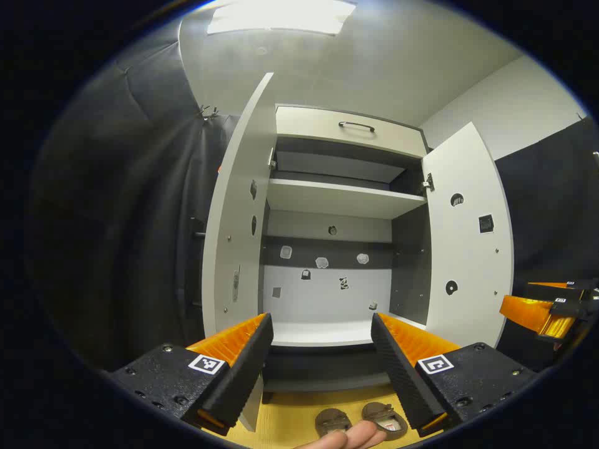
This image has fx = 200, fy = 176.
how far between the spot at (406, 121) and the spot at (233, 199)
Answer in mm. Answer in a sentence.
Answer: As the crow flies, the spot at (406, 121) to the spot at (233, 199) is 2044 mm.
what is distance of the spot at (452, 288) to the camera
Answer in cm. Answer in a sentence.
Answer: The spot at (452, 288) sits 34.1 cm from the camera.
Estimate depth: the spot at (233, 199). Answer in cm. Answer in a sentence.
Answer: The distance between the lens and the spot at (233, 199) is 23.4 cm.
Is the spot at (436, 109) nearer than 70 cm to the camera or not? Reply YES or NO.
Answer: NO.
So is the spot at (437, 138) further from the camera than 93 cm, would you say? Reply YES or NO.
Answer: YES.
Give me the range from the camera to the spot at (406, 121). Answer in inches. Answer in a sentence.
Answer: Along the camera's viewing axis, the spot at (406, 121) is 60.0 in out.
